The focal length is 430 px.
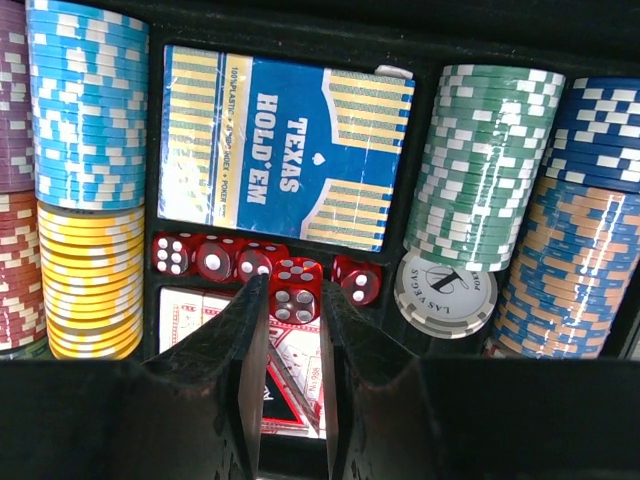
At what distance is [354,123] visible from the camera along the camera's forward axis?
157 millimetres

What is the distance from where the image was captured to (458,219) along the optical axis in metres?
0.149

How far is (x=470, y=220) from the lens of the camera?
148 mm

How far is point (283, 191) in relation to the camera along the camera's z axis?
16.5 cm

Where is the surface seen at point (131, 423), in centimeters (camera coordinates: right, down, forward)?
(-1.9, 1.8, 4.3)

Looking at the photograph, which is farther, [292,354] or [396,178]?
[292,354]

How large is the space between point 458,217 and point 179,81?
0.110 m

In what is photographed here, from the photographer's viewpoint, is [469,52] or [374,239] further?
[374,239]

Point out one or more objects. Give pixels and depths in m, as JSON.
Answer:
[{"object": "red die", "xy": [298, 298], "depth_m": 0.151}]

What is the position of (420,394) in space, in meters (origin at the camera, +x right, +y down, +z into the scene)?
(0.009, 0.015, 0.041)

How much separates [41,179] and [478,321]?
171mm

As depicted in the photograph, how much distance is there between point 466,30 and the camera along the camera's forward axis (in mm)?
134

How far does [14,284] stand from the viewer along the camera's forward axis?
16.9cm

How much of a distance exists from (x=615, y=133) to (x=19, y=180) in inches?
8.27

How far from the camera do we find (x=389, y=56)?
0.151 metres

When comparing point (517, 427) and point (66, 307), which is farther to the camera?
point (66, 307)

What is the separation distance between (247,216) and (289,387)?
7.8 cm

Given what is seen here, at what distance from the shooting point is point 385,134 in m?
0.158
